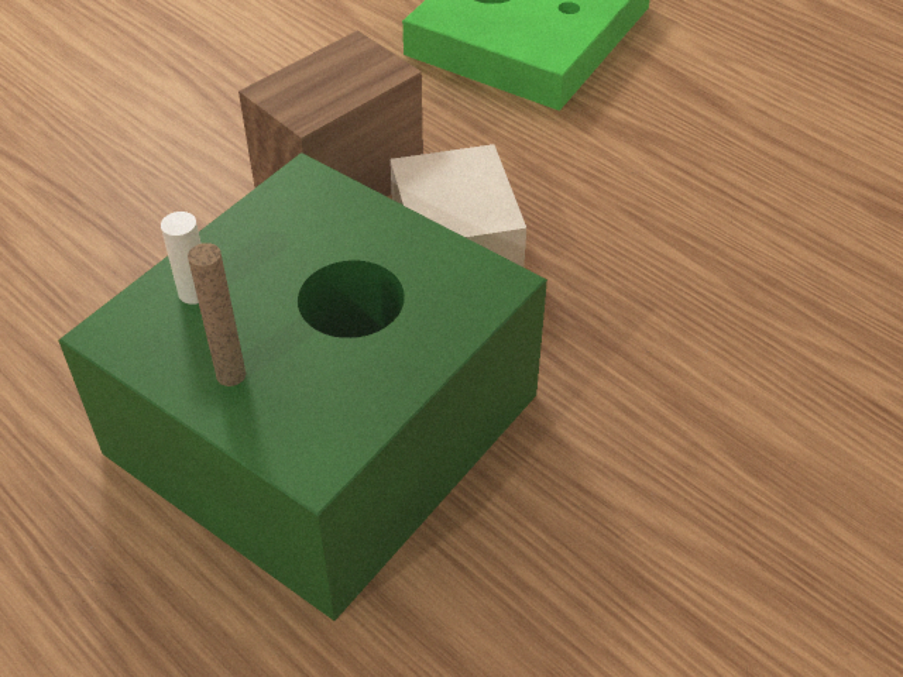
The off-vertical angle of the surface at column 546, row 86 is 0°.
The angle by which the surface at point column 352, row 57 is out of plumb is 90°.
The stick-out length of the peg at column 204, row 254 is 1.8 inches.
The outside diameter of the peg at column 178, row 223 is 0.4 inches.
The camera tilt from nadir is 41°.
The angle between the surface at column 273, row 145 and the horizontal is 90°.
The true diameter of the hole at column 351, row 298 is 1.2 inches.
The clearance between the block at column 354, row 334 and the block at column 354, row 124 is 0.6 inches.
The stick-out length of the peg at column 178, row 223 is 1.1 inches.
